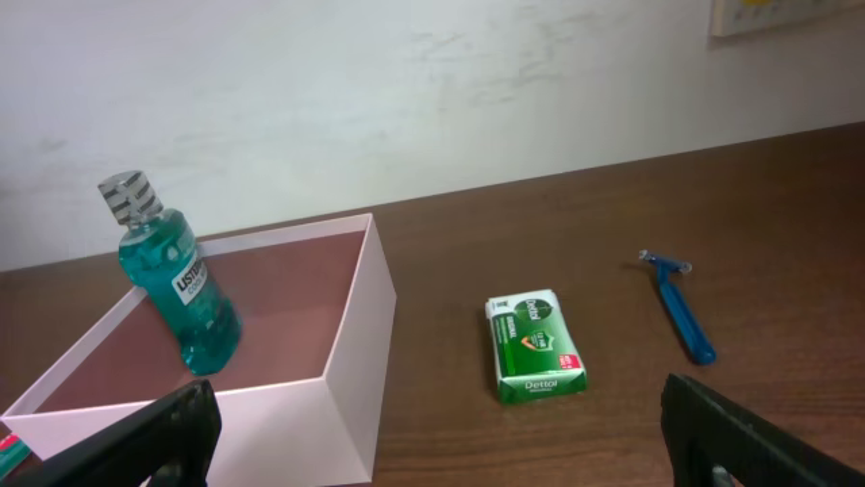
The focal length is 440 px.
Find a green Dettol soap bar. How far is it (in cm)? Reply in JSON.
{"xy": [538, 364], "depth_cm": 28.8}
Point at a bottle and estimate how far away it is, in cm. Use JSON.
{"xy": [160, 259], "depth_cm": 32.8}
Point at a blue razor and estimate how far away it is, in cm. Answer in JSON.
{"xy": [668, 265], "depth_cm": 37.5}
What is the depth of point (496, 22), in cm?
52.8
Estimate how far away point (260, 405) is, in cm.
22.6
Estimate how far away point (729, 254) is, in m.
0.390
